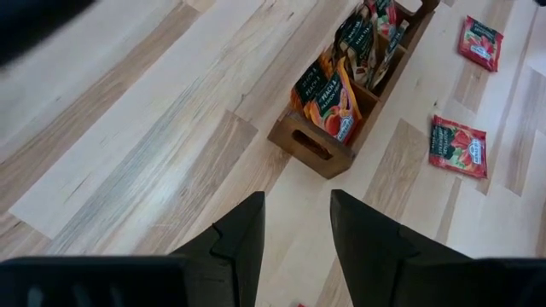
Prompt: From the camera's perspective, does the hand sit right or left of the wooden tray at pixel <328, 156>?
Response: left

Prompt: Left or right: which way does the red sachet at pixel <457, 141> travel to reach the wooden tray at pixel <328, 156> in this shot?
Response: left

